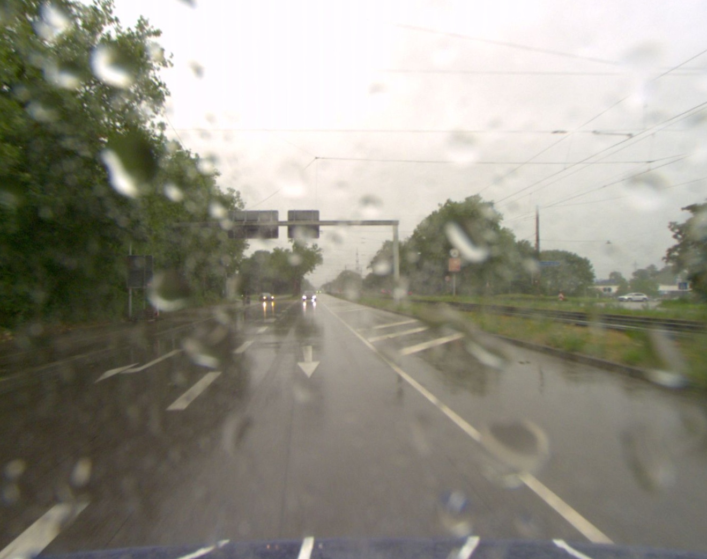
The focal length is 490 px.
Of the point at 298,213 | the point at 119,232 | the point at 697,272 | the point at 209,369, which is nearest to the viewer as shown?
the point at 209,369

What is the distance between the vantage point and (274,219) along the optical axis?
114ft

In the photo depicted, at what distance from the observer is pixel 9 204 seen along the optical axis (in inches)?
482

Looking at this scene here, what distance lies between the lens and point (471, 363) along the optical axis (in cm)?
1089

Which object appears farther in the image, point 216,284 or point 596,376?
point 216,284

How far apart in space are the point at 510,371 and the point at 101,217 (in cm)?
1438

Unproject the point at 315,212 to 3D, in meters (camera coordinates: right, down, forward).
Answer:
(-2.95, -4.77, 34.84)

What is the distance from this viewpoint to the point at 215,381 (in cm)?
890

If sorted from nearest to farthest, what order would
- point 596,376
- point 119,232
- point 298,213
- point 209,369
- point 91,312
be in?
1. point 596,376
2. point 209,369
3. point 119,232
4. point 91,312
5. point 298,213

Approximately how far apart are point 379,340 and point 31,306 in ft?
38.3

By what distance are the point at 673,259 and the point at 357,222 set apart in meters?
45.7

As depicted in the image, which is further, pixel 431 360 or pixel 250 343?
pixel 250 343

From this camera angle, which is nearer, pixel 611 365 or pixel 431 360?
pixel 611 365

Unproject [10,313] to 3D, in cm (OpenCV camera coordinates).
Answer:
(-1141, 113, 1511)

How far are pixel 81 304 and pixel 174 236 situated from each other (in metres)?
14.6

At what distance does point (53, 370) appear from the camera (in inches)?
382

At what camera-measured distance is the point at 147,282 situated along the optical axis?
76.4 ft

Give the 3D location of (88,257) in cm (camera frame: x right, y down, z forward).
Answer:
(-1147, -94, 1991)

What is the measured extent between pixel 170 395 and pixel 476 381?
5271mm

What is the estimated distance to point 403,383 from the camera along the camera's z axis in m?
8.88

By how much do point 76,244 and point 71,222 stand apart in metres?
1.70

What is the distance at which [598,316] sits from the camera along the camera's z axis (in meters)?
24.2

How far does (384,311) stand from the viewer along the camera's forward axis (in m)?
32.7
